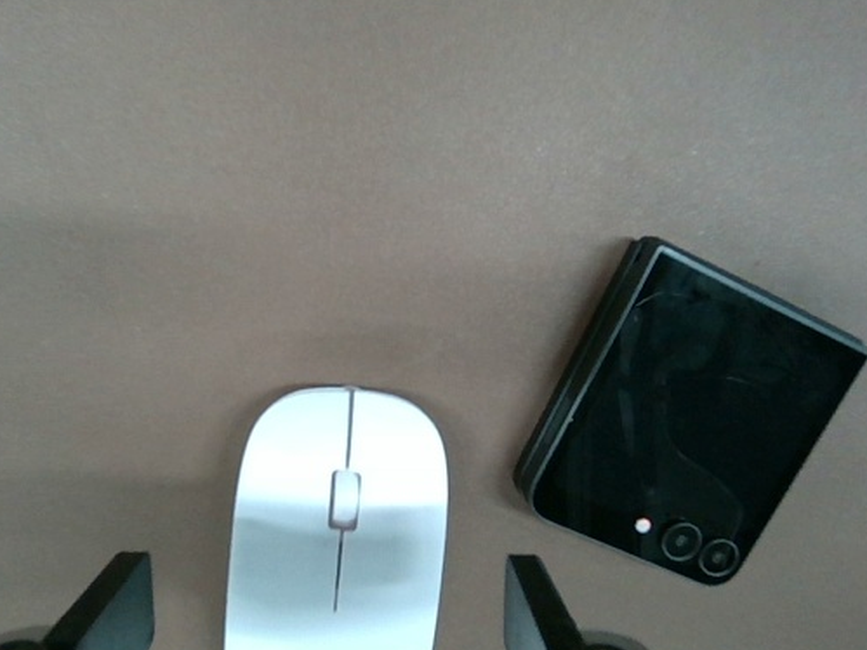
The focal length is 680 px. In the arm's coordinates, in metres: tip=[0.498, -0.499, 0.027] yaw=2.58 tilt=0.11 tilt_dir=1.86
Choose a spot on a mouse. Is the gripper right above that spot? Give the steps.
Mouse: at (336, 591)
Where the gripper would land: (327, 577)
Offset right in the image ≈ 0.002 m
Offset up in the image ≈ -0.003 m
Image right, in the arm's axes = (cos(yaw), sin(yaw)) = (cos(2.58), sin(2.58)) = (-0.846, 0.533)
Image up, in the arm's axes = (-sin(yaw), cos(yaw)) = (-0.533, -0.846)
Move = offset right × image right + offset up × image up = 0.002 × (-0.846, 0.533) + (-0.003) × (-0.533, -0.846) = (0.000, 0.004) m
Target = tip + move = (0.498, -0.499) + (0.000, 0.004) = (0.498, -0.495) m
Distance to move = √(0.000² + 0.004²) = 0.004 m
Lined up (within 0.02 m)? 0.004 < 0.02, so yes
